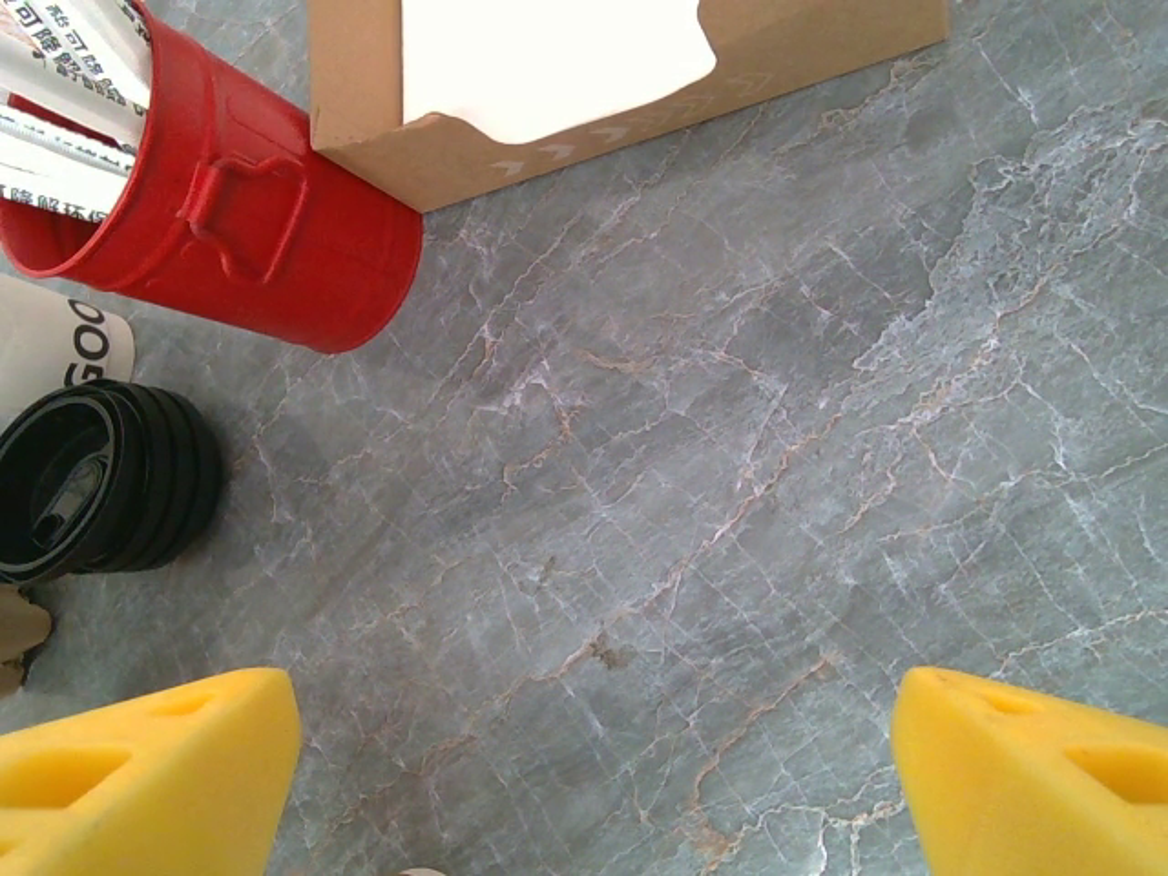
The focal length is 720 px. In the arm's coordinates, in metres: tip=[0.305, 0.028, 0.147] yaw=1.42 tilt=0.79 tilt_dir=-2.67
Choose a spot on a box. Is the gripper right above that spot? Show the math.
Box: at (548, 112)
Going straight down, the gripper lands at: (824, 616)
Gap right in the image ~ -0.086 m
Gap up in the image ~ 0.179 m
Image right, in the arm's axes = (cos(yaw), sin(yaw)) = (cos(1.42), sin(1.42)) = (0.150, 0.989)
Image up, in the arm's axes = (-sin(yaw), cos(yaw)) = (-0.989, 0.150)
Move = gap right * image right + gap up * image up = -0.086 * (0.150, 0.989) + 0.179 * (-0.989, 0.150) = (-0.190, -0.058) m
New position = tip + move = (0.305, 0.028) + (-0.190, -0.058) = (0.115, -0.030) m
Length of the move = sqrt((-0.190)**2 + (-0.058)**2) = 0.199 m
Lined up (within 0.02 m)? 0.199 >= 0.02, so no
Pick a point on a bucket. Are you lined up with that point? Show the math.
Bucket: at (239, 201)
Going straight down, the gripper lands at: (824, 616)
Gap right in the image ~ -0.155 m
Gap up in the image ~ 0.129 m
Image right, in the arm's axes = (cos(yaw), sin(yaw)) = (cos(1.42), sin(1.42)) = (0.150, 0.989)
Image up, in the arm's axes = (-sin(yaw), cos(yaw)) = (-0.989, 0.150)
Move = gap right * image right + gap up * image up = -0.155 * (0.150, 0.989) + 0.129 * (-0.989, 0.150) = (-0.151, -0.134) m
New position = tip + move = (0.305, 0.028) + (-0.151, -0.134) = (0.154, -0.106) m
Length of the move = sqrt((-0.151)**2 + (-0.134)**2) = 0.202 m
Lined up (within 0.02 m)? 0.202 >= 0.02, so no
